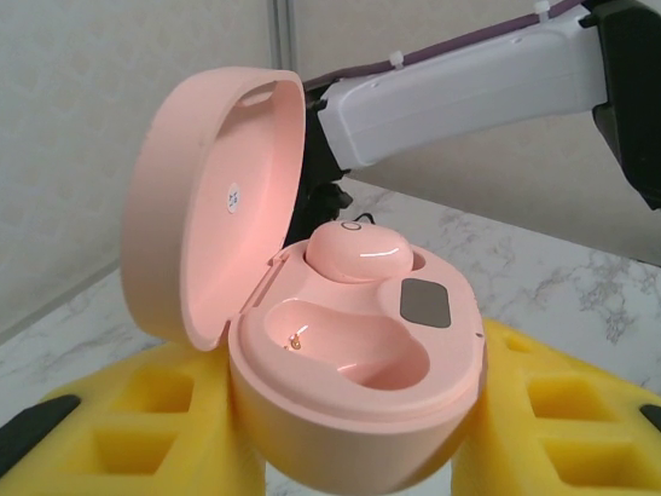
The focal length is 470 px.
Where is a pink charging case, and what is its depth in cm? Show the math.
Position in the image: (367, 399)
Endpoints: (153, 122), (439, 467)
Size in the image = sqrt((439 - 153)**2 + (467 - 122)**2) = 448 px
Physical size ~ 5.8 cm
Depth = focal length * physical size / size in the image = 470 * 5.8 / 448 = 6.1 cm
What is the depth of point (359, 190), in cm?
82.5
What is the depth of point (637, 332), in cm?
55.2
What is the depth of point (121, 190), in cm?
65.3
